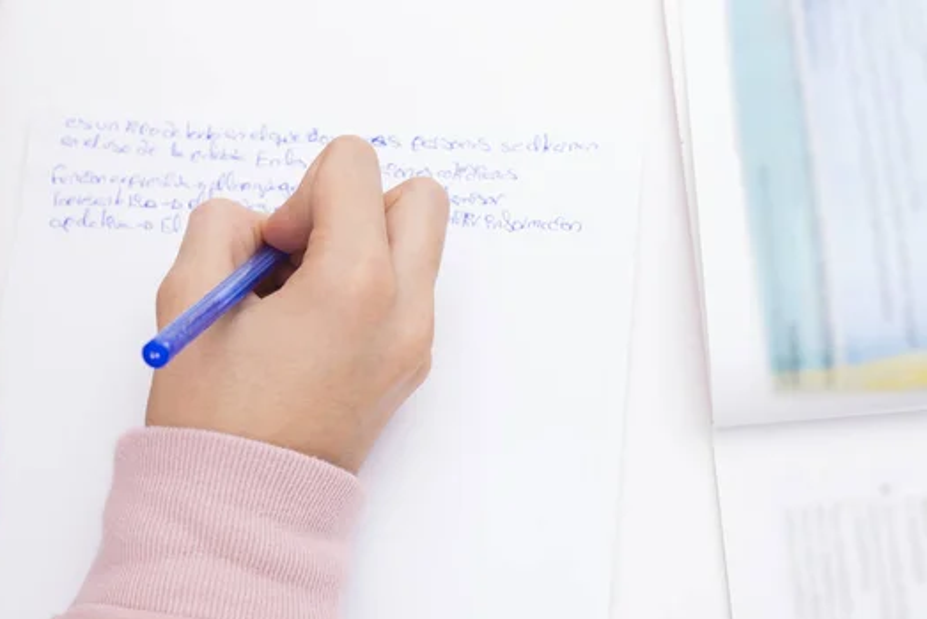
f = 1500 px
distance between the pink knit cuff at (227,536) and the spot at (865,149): 0.279 m
distance between the blue pen at (210,307) and the spot at (919,126): 0.275 m
distance between the spot at (298,520) and the spot at (403,137): 0.173 m
the blue pen at (210,307) depth: 0.506 m
closest to lens, the spot at (919,126) or the pink knit cuff at (227,536): The pink knit cuff at (227,536)
range to the spot at (403,137): 0.591 m
the spot at (865,149) camera depth: 0.563 m
